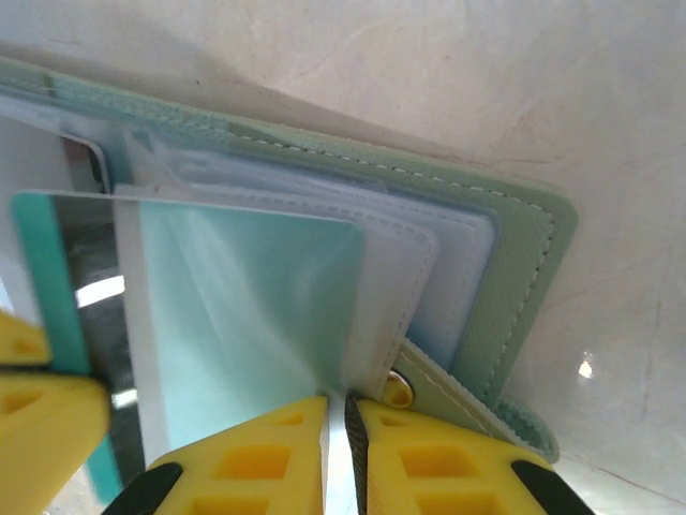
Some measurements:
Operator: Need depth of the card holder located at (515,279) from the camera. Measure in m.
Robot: 0.068
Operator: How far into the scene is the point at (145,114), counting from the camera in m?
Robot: 0.080
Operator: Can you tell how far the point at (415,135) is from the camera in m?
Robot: 0.067
